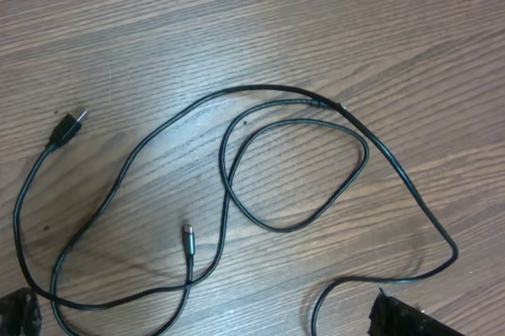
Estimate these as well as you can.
Q1. Straight-line distance, gripper fingertips to the plug @ (67, 128)? In millimetres, please.
A1. Around 253 millimeters

